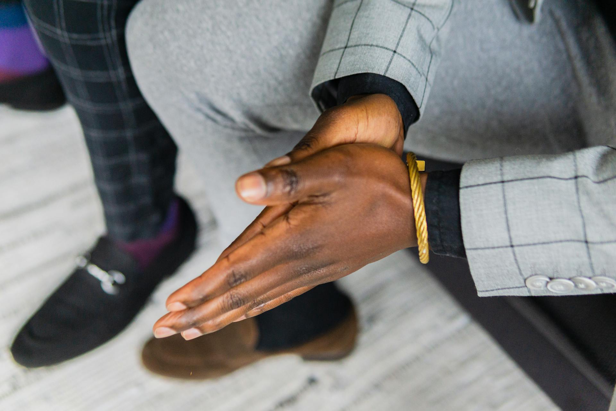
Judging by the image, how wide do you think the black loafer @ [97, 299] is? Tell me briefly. About 0.090 m.
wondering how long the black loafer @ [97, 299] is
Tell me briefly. I'd say 0.265 m.
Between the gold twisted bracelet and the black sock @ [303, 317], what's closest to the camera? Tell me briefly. The gold twisted bracelet, by the look of it.
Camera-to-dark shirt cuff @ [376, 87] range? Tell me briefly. That's 0.480 m.
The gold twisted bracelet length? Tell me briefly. It's about 0.078 m long.
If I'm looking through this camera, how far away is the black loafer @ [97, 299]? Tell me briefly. Somewhere near 0.726 m.
